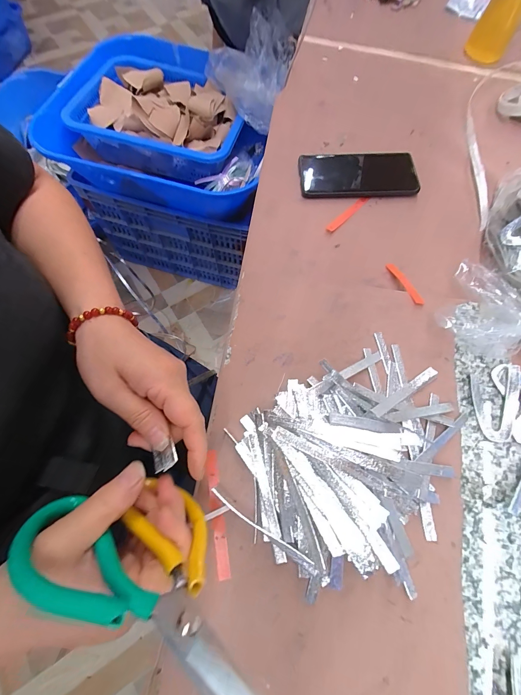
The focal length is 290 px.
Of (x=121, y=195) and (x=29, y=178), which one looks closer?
(x=29, y=178)

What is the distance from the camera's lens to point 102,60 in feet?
2.65

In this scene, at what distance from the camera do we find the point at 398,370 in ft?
0.98

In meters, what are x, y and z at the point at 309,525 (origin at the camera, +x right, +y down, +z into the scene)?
(0.037, 0.135, 0.221)

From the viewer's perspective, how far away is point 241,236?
840 mm

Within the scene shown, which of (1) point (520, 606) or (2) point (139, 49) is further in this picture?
(2) point (139, 49)

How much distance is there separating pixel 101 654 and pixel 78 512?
100.2cm

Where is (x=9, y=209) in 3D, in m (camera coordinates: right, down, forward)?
(-0.217, -0.119, 0.253)

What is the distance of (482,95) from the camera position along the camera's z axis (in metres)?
0.49

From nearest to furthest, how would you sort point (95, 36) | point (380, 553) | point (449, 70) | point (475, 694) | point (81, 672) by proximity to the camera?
point (380, 553) → point (475, 694) → point (449, 70) → point (81, 672) → point (95, 36)

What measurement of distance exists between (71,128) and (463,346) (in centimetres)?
98.2

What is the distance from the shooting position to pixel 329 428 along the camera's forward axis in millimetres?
228

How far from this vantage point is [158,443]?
212 millimetres

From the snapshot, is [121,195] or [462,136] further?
[121,195]

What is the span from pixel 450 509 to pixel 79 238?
421 mm

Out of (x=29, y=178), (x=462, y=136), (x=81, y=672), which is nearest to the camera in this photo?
(x=29, y=178)

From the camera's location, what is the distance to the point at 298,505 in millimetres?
226

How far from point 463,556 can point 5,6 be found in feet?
8.51

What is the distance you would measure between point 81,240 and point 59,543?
9.75 inches

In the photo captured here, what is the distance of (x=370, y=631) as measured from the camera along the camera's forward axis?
0.23 m

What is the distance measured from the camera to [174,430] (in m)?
0.23

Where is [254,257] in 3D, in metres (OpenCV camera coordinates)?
(-0.007, -0.107, 0.349)

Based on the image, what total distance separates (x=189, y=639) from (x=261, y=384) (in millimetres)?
189
